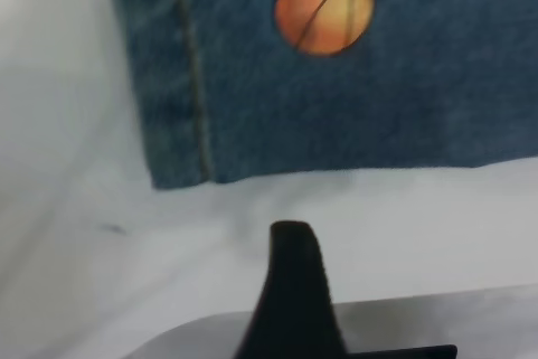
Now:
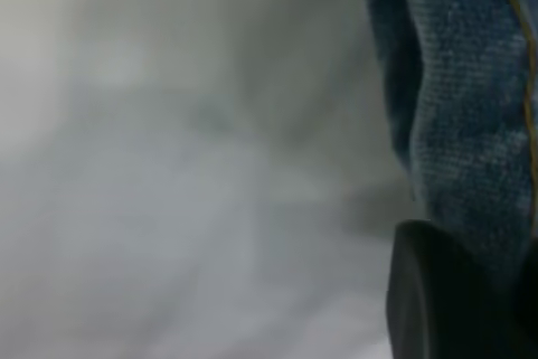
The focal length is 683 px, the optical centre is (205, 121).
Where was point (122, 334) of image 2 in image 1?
out of view
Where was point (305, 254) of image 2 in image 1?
[124, 107]
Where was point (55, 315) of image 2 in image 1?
out of view
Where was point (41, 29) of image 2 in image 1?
out of view
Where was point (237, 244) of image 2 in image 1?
[71, 102]
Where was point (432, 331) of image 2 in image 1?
on the gripper
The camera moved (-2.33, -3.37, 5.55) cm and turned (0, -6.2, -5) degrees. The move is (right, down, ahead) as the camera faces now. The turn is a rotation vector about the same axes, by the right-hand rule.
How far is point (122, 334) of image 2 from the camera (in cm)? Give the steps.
Same point in image 1: out of view, so can't triangulate
Depth: about 15.0 cm
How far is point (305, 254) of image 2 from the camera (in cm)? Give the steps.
Same point in image 1: (124, 107)
Lens distortion: small
Without the rotation = (124, 107) rotated by (0, 6.2, 5) degrees = (200, 103)
Parallax in y = 103 - 254 = -151 px
Pixels from centre = 103 - 121 = -18 px
Depth = (focal length * move down - pixels from centre * move ahead) / parallax = (683 * (-3.37) - (-18) * 5.55) / (-151) = (-2301.71 - (-99.9)) / (-151) = -2201.81 / (-151) = 14.6 cm
